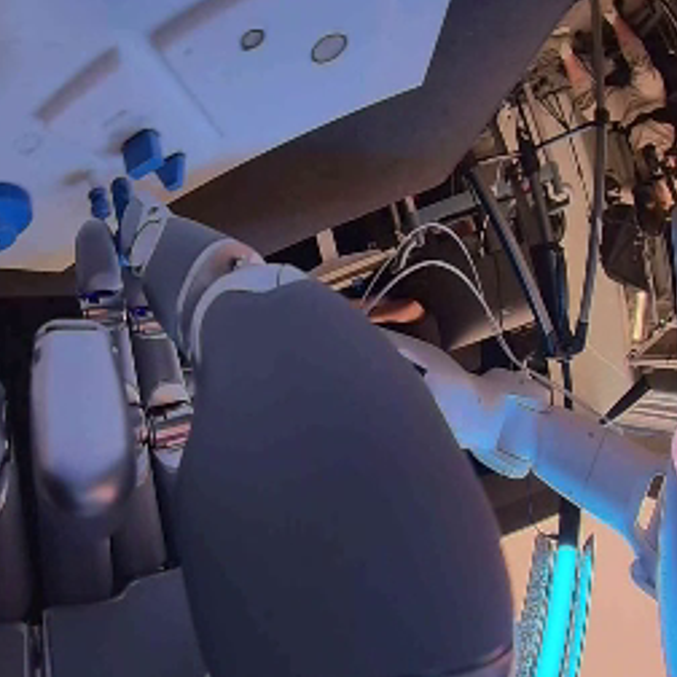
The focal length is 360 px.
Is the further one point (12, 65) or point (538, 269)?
point (538, 269)

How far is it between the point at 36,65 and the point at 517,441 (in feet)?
1.746

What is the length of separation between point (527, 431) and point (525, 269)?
1.074 feet

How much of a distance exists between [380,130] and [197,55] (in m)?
0.240

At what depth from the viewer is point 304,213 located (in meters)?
0.542

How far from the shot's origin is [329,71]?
21.5 centimetres

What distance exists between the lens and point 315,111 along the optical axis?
261mm

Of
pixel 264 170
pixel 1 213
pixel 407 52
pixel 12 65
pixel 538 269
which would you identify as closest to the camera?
pixel 12 65

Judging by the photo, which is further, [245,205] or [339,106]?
[245,205]

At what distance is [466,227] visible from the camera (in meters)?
1.551

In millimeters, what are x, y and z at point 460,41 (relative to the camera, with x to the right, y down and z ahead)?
(104, -177, 246)

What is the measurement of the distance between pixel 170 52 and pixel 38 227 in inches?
6.64

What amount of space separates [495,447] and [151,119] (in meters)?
0.460

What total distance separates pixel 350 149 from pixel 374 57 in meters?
0.150

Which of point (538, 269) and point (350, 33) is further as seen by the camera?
point (538, 269)

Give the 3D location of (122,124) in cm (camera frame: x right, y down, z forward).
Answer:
(-11.6, -10.0, 16.7)

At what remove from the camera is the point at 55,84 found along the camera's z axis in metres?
0.115

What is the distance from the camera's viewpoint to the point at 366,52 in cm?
21.4

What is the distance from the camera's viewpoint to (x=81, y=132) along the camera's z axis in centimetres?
15.3

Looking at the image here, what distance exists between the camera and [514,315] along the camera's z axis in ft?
4.918

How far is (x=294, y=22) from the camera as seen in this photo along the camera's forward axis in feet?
0.520

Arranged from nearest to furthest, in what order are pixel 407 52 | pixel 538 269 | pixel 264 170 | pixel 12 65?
pixel 12 65 → pixel 407 52 → pixel 264 170 → pixel 538 269

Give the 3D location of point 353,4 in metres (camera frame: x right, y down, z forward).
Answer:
(0.017, -0.139, 0.165)
